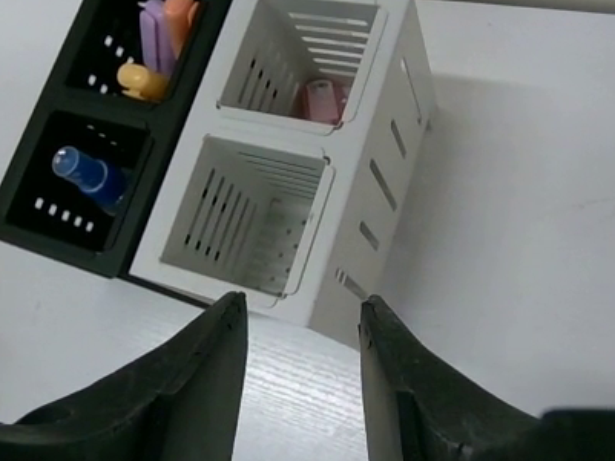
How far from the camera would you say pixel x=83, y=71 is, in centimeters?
About 38.8 centimeters.
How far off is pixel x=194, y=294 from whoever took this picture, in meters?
I'd estimate 0.315 meters.
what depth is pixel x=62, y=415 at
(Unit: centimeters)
7.6 centimeters, roughly.
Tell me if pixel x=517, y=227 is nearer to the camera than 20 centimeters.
no
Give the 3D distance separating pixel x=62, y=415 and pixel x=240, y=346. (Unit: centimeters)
6.9 centimeters
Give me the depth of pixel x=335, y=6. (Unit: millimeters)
That's 341 millimeters.
